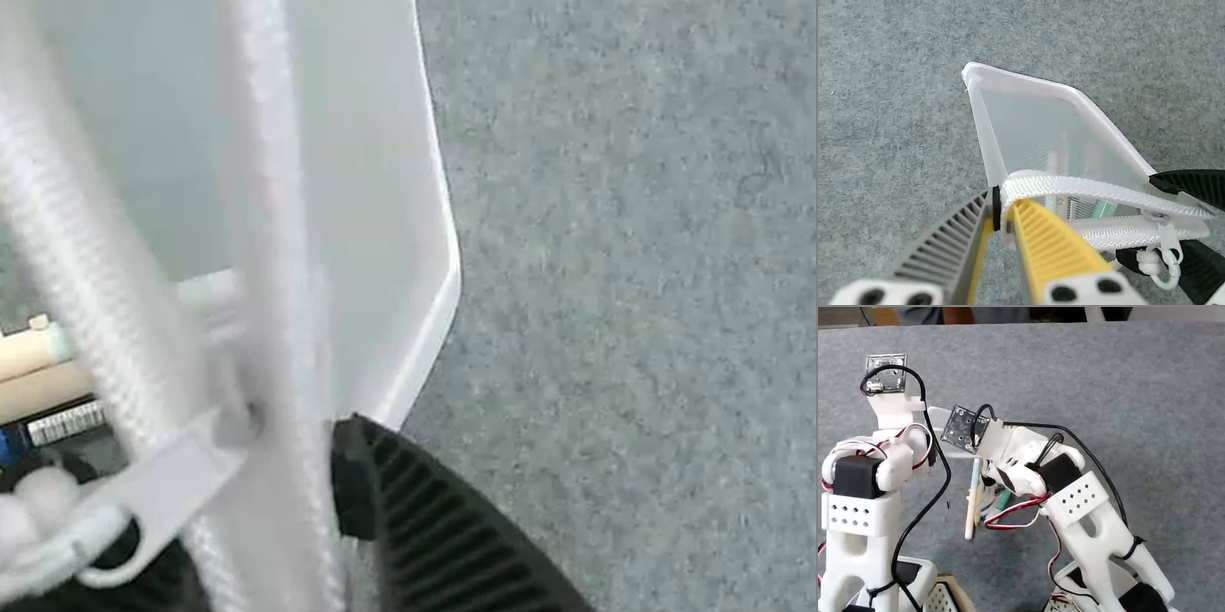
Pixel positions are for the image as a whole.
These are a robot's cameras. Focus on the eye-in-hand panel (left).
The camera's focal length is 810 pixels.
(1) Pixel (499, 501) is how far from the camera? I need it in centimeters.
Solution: Approx. 28.7cm
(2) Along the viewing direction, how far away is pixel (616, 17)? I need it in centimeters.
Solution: Approx. 34.0cm
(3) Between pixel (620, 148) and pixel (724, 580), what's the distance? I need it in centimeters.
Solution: Approx. 17.7cm
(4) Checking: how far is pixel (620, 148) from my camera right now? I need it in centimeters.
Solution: Approx. 33.3cm
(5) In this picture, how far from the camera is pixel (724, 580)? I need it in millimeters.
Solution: Approx. 331mm
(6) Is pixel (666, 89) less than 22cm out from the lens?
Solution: No
